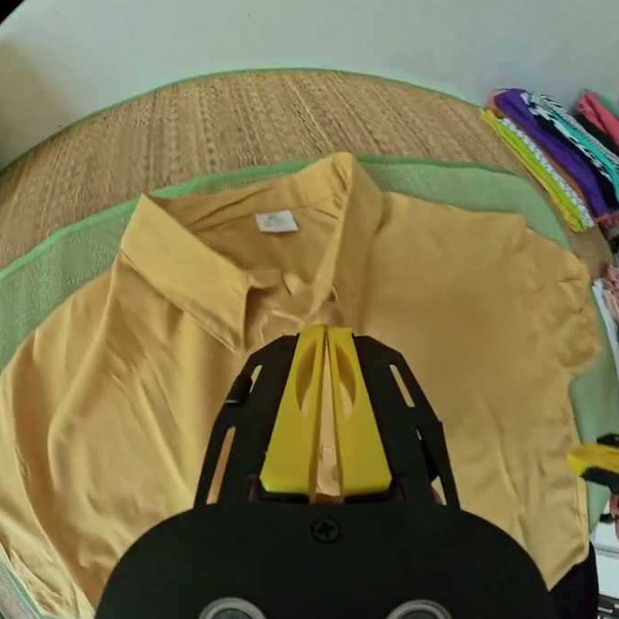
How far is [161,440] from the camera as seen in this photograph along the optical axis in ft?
0.58

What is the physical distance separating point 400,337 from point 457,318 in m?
0.08

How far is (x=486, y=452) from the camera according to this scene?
213 millimetres

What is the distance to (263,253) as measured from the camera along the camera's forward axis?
8.63 inches

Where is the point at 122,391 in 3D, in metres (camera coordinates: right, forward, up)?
(-0.164, 0.179, -0.066)

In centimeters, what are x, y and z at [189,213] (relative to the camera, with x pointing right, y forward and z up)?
(-11.0, 21.2, 8.9)

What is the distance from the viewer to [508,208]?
1.056ft

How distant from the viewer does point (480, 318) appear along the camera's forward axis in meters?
0.25

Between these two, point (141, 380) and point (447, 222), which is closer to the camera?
point (141, 380)

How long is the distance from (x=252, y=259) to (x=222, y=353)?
83 millimetres

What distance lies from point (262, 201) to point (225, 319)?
122 mm

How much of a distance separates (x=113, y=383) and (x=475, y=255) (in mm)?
406

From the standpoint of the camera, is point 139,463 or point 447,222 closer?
point 139,463

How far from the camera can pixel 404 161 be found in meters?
0.30

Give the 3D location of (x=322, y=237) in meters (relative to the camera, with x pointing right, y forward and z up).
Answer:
(0.012, 0.235, 0.068)

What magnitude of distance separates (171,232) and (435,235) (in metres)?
0.25

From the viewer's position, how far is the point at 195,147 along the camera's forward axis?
0.852ft

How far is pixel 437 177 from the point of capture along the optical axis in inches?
12.02

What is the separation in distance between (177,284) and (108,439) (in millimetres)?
155

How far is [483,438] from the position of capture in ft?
0.71
